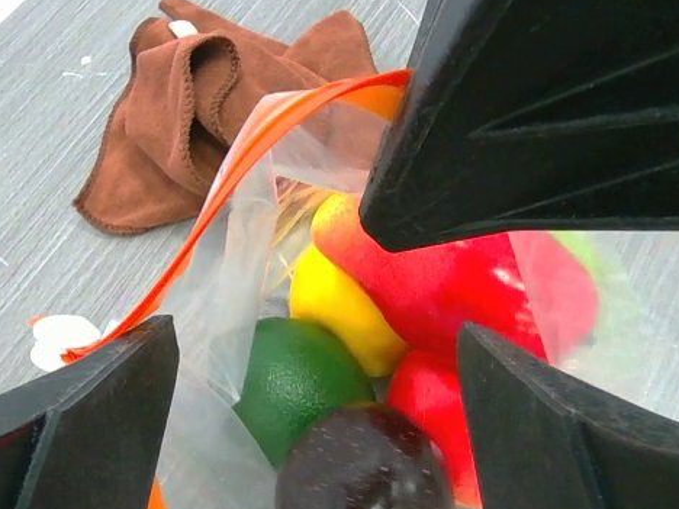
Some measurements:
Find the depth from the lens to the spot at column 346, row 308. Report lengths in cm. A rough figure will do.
26
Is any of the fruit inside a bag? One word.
Yes
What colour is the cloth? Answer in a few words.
Brown
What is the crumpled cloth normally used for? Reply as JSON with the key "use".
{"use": "wiping and cleaning surfaces"}
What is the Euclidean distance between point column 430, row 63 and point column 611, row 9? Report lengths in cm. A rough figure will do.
2
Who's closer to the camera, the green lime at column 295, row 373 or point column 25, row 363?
green lime at column 295, row 373
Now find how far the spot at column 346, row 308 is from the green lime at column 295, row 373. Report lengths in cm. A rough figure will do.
4
